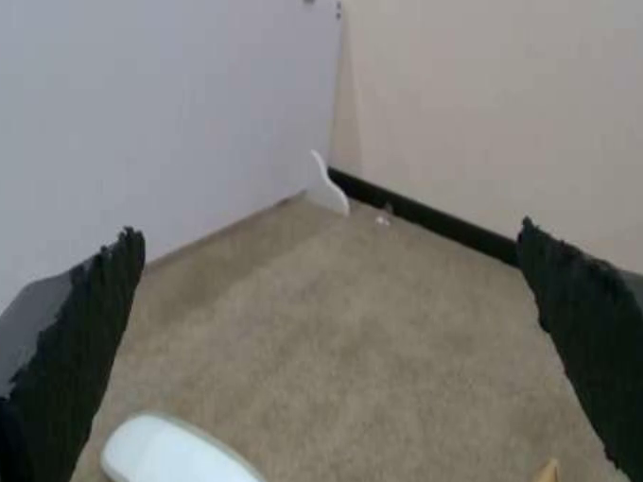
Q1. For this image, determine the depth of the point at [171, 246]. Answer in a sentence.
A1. Seen from the camera, the point at [171, 246] lies at a depth of 0.943m.

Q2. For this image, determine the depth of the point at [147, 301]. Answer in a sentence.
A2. Seen from the camera, the point at [147, 301] lies at a depth of 0.838m.

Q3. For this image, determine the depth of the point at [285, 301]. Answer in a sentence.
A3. Seen from the camera, the point at [285, 301] lies at a depth of 0.912m.

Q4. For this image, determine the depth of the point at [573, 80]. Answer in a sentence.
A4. Seen from the camera, the point at [573, 80] lies at a depth of 1.040m.

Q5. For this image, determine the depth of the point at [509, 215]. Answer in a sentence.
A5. Seen from the camera, the point at [509, 215] lies at a depth of 1.184m.

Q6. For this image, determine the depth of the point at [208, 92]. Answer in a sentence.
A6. Seen from the camera, the point at [208, 92] lies at a depth of 0.936m.

